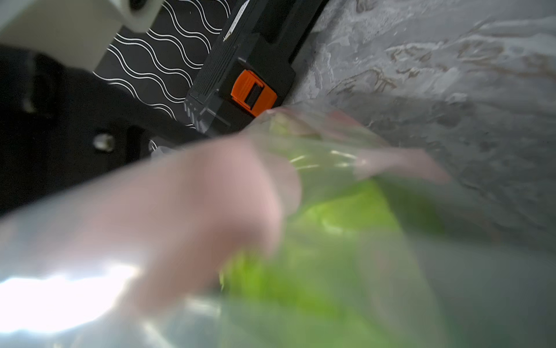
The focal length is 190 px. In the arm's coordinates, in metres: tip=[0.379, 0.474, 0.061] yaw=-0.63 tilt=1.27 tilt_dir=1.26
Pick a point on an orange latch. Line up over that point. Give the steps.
Orange latch: pixel (253, 94)
Where the gripper would land: (324, 294)
Error right in the image ≈ -0.026 m
Error up in the image ≈ 0.179 m
Image right, in the arm's axes = (cos(yaw), sin(yaw)) = (cos(-0.63), sin(-0.63)) = (0.808, -0.589)
Image up, in the arm's axes = (-sin(yaw), cos(yaw)) = (0.589, 0.808)
Move = error right × image right + error up × image up = -0.026 × (0.808, -0.589) + 0.179 × (0.589, 0.808) = (0.084, 0.160) m
New position = tip + move = (0.379, 0.474) + (0.084, 0.160) = (0.463, 0.634) m
Distance to move = √(0.084² + 0.160²) = 0.181 m
Lined up already (within 0.02 m)? 0.181 ≥ 0.02, so no
